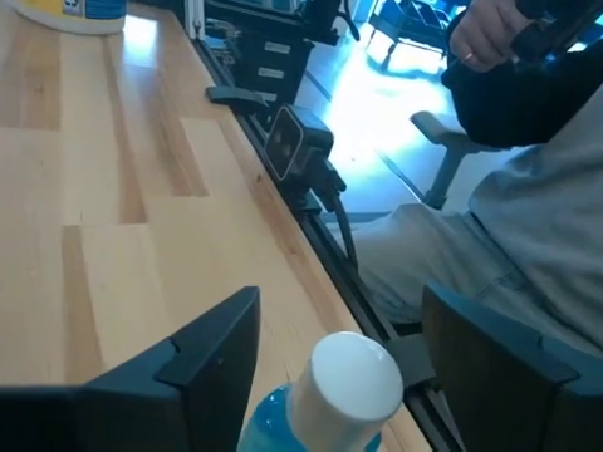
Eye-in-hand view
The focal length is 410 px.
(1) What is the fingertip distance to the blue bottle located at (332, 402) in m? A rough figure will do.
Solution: 0.03 metres.
